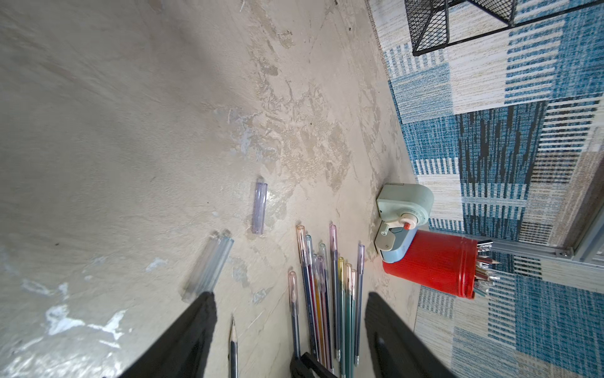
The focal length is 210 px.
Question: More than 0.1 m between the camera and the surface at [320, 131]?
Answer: yes

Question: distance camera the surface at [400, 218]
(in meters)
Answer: roughly 0.383 m

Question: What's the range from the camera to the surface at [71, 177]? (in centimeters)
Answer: roughly 11.6 cm

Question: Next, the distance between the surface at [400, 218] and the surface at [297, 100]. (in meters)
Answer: roughly 0.277 m

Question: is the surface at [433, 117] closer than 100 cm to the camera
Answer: yes

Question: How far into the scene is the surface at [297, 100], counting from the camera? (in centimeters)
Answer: roughly 24.9 cm

